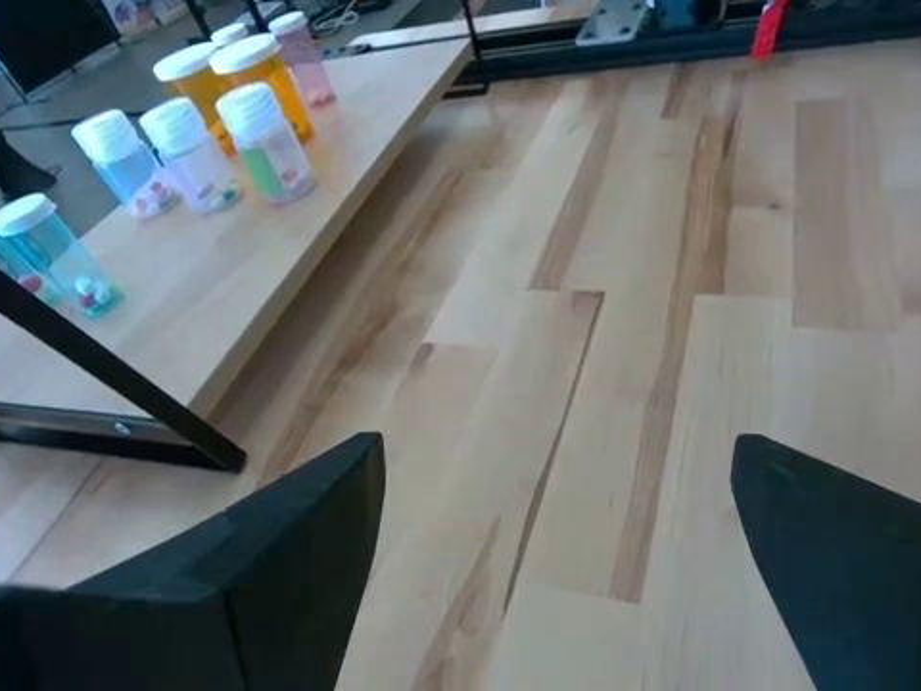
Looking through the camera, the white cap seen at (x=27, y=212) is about 29.6 centimeters away.
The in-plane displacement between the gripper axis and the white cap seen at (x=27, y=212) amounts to 24.0 centimeters to the left and 1.7 centimeters up.
